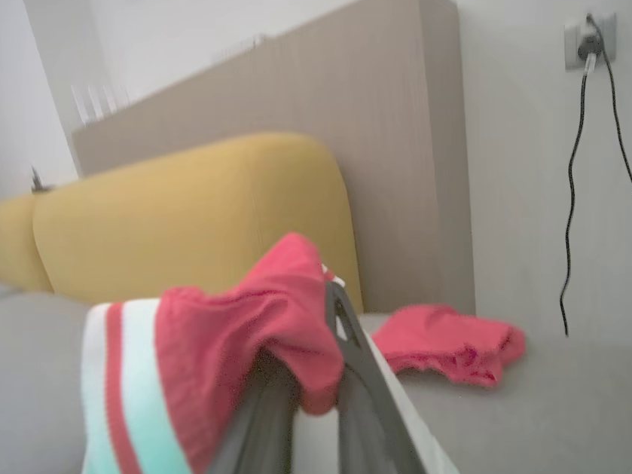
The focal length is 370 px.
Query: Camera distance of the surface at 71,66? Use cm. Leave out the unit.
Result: 151.6
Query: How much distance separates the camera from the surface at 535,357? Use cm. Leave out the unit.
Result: 39.0
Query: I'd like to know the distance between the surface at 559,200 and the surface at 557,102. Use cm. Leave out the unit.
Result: 21.4
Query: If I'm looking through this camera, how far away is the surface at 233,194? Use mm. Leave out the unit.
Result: 616
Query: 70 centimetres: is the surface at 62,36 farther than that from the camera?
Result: yes
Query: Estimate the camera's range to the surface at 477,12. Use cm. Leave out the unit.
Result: 84.5
